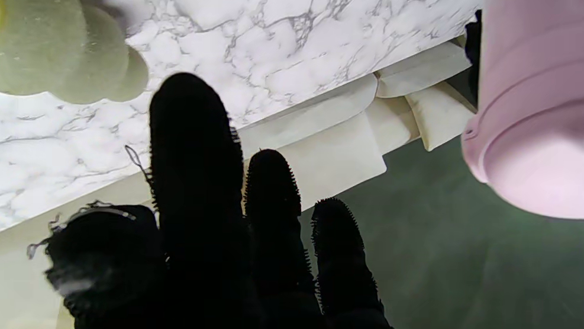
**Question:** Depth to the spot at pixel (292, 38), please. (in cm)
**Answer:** Approximately 33.6 cm.

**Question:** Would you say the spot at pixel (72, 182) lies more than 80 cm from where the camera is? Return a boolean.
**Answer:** False

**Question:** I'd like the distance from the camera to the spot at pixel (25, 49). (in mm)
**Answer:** Roughly 134 mm from the viewpoint.

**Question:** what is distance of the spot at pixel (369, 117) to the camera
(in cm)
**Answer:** Roughly 76.1 cm.

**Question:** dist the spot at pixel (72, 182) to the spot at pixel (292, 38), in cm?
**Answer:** Around 31.0 cm, point to point.

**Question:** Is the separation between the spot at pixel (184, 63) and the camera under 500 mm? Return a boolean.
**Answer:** True

